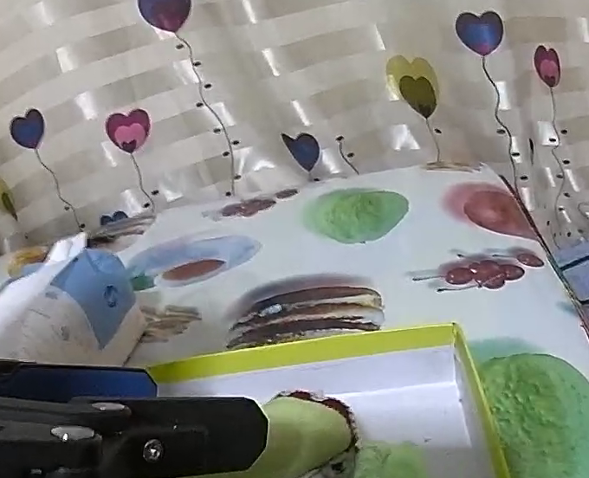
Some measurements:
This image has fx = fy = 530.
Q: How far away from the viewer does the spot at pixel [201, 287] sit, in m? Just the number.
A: 0.379
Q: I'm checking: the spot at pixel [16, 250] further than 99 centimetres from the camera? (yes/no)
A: no
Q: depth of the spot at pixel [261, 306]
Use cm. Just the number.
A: 33.7
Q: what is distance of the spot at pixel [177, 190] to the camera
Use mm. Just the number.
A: 609
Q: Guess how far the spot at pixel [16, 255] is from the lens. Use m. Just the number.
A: 0.563
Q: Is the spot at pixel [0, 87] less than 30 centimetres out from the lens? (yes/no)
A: no
